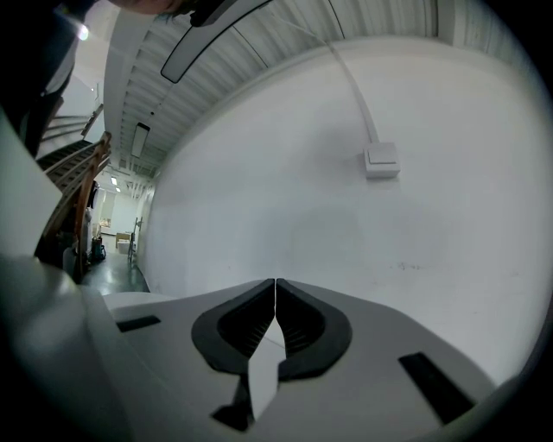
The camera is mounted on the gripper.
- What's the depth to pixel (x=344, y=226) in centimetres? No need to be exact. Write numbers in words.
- Thirty-one centimetres.
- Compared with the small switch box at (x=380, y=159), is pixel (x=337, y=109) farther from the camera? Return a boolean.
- True
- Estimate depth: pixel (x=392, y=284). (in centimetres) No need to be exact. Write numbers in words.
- Twenty-three centimetres.
